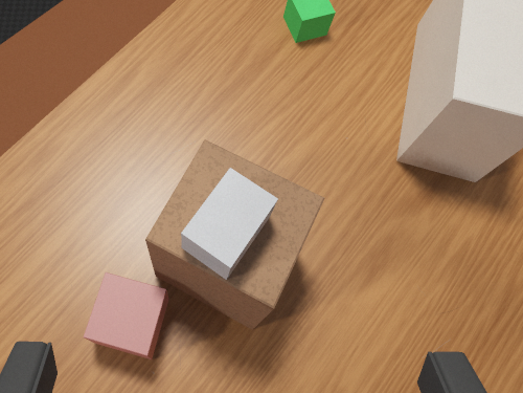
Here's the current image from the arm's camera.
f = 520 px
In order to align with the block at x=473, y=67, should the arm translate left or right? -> right
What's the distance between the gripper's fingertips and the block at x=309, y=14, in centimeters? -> 25.6 centimeters
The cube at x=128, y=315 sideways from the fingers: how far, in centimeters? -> left by 4.7 centimeters
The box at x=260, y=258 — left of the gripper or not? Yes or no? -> no
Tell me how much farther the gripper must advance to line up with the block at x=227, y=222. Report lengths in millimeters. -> 64 millimeters
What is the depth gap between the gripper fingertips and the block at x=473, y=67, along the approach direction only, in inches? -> 6.2 inches
